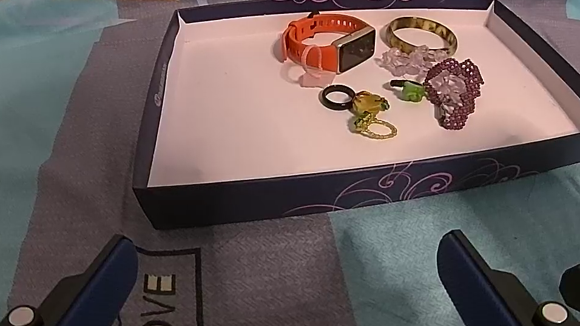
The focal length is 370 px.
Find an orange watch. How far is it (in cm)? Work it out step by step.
Location: (335, 57)
Endpoints: (284, 31), (374, 51)
Apparent size = √((374 - 284)² + (51 - 31)²) = 92 px
Real size ≈ 6.8 cm
Depth = focal length · real size / apparent size = 370 · 6.8 / 92 = 27.3 cm
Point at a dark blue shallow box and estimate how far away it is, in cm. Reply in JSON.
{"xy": [238, 118], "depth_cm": 22.9}
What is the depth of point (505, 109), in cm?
23.2
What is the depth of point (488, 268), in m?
0.081
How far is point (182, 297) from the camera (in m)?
0.147
